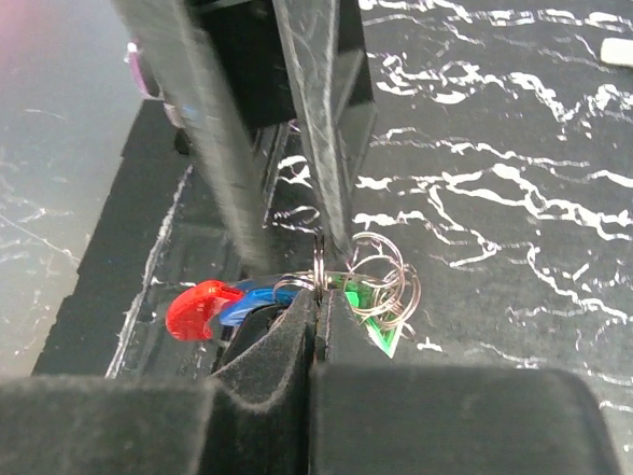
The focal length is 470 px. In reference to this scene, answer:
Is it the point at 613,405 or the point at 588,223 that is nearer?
the point at 613,405

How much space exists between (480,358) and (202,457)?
11.99 inches

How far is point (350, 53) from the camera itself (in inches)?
6.51

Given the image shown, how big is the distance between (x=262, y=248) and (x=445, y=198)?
0.26 meters

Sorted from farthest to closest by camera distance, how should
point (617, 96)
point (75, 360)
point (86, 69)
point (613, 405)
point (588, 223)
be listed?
point (86, 69), point (617, 96), point (588, 223), point (75, 360), point (613, 405)

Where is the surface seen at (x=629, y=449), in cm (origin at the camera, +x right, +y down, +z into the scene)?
(19.3, 13.1, 27.1)

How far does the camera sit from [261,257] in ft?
0.45

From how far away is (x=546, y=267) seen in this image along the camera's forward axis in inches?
12.99

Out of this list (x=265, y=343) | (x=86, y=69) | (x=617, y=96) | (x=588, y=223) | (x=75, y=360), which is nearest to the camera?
(x=265, y=343)

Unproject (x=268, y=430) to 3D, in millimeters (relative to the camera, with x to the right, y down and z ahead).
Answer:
(-5, 20, 47)

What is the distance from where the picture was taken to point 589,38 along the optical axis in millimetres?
434

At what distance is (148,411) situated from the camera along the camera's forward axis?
0.03m

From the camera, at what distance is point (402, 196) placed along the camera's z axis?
1.198 ft

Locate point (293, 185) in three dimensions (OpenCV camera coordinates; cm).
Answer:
(-1.8, -4.1, 37.6)

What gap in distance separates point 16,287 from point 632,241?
0.46 m

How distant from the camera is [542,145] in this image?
1.246ft

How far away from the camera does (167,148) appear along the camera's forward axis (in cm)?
40.0

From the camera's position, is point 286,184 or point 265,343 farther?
point 286,184

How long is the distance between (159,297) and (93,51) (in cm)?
27.3

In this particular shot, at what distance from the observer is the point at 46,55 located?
463mm

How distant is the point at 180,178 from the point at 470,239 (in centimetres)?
23.4

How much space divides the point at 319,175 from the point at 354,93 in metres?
0.06

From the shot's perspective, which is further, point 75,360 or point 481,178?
point 481,178
